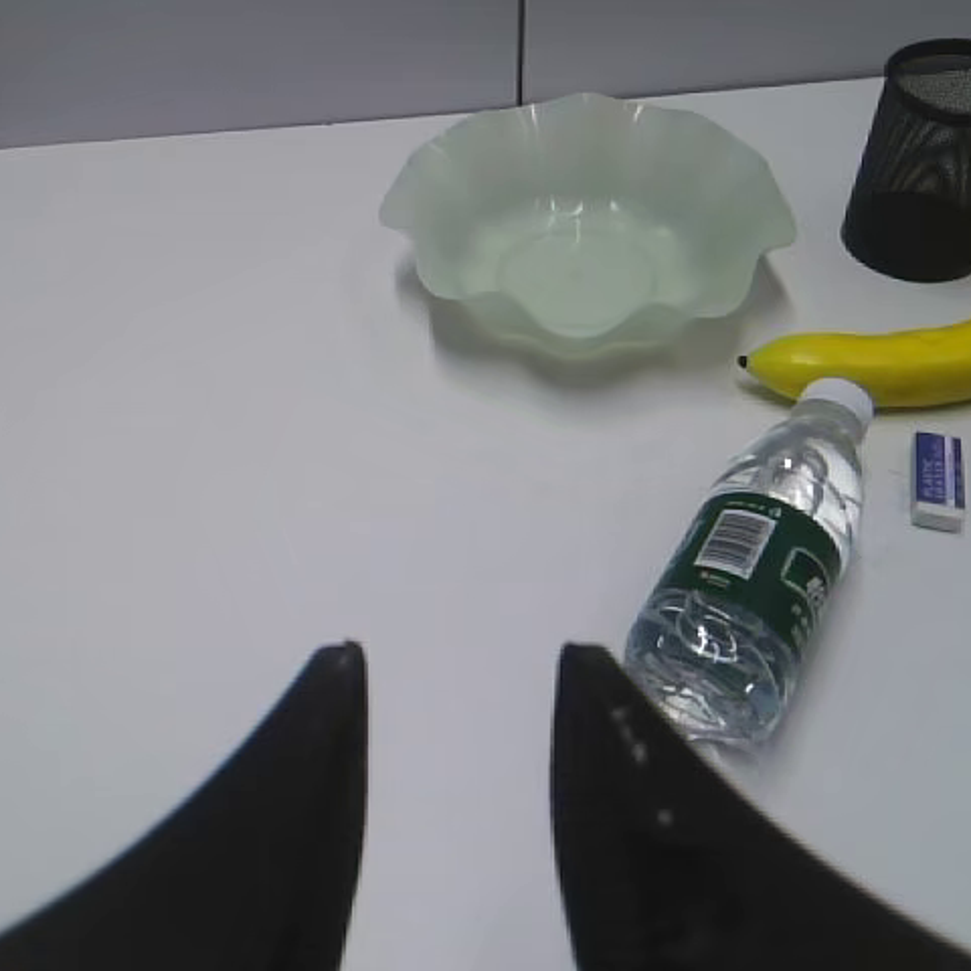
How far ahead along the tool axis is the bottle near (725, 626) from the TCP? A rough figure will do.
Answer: approx. 20 cm
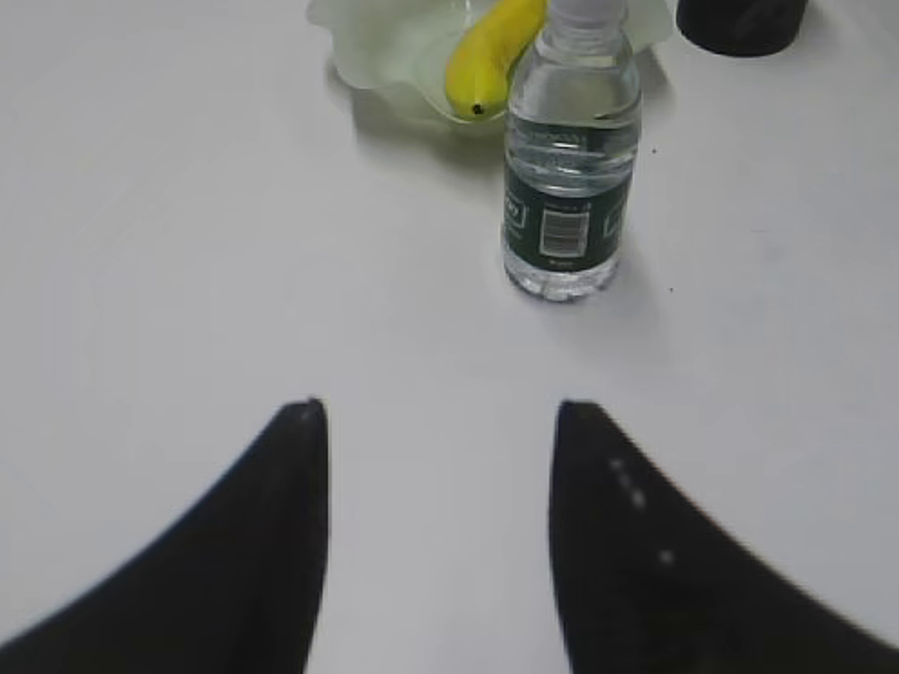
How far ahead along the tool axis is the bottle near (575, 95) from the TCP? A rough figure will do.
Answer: approx. 24 cm
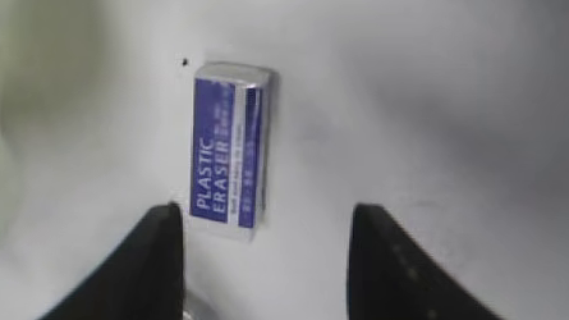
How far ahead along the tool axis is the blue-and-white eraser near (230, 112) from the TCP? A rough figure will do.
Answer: approx. 7 cm
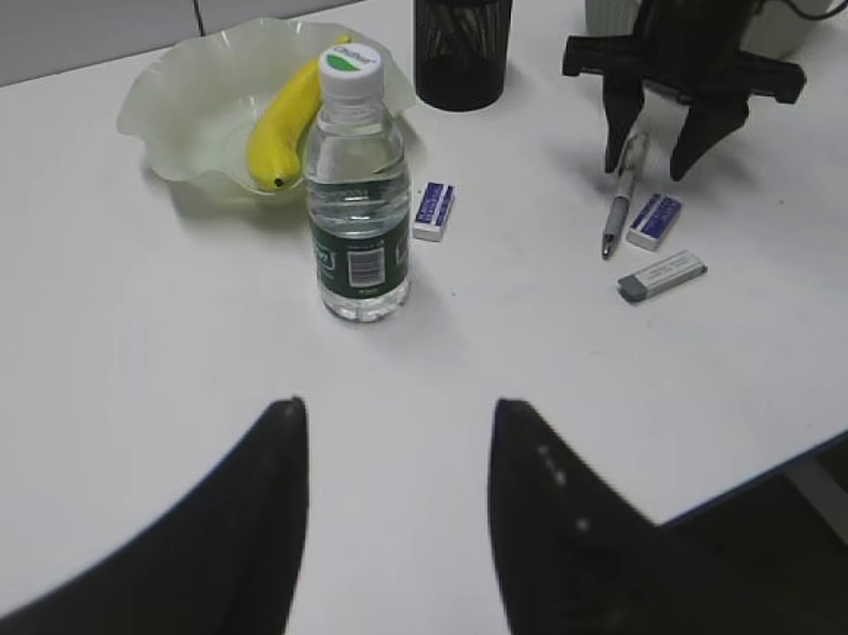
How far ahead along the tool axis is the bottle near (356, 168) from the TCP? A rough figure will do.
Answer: approx. 25 cm
